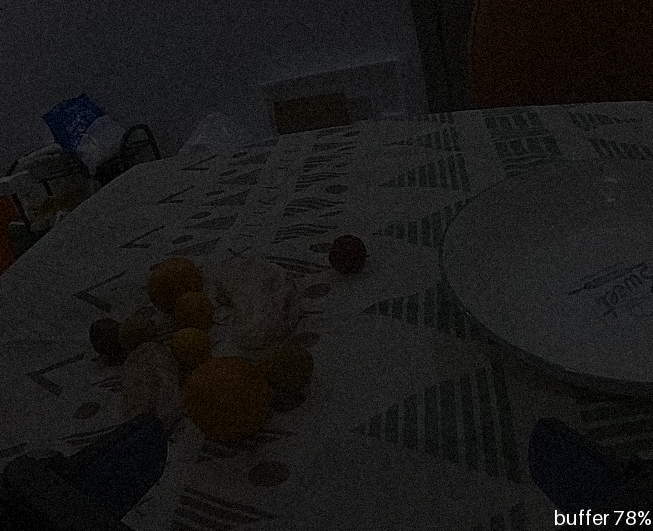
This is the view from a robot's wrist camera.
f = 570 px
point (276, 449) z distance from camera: 0.257 metres
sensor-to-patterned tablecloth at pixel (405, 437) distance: 0.245 metres
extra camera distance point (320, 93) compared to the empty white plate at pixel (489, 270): 1.507 metres
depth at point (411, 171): 0.477 metres
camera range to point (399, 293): 0.340 metres
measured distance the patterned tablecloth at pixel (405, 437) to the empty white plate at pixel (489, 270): 0.112 metres
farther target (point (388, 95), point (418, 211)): point (388, 95)
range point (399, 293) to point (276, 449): 0.128 metres
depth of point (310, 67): 1.809 metres
